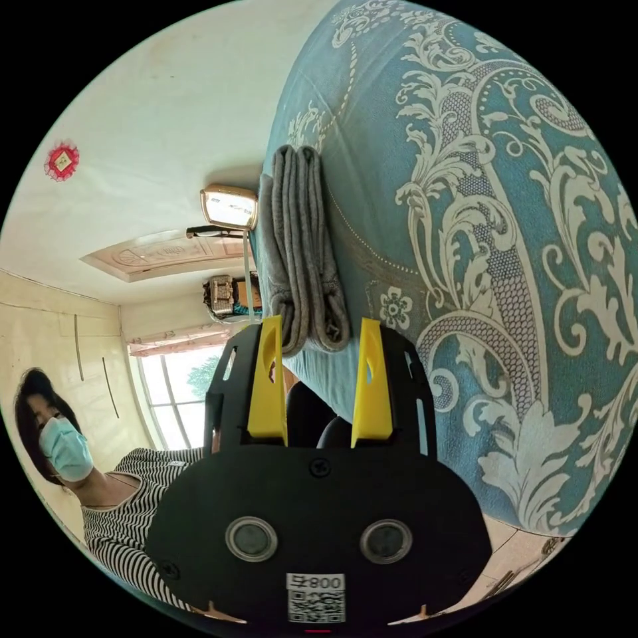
Along the viewing direction, how far away is pixel <464, 444>, in centimetres?
=> 8.3 cm
How far is it from pixel <350, 270> over to pixel <240, 395>, in centimetres?
=> 17.6 cm
Point to any sweater.
=> <302, 246>
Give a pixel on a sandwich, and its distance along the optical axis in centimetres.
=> no sandwich in view
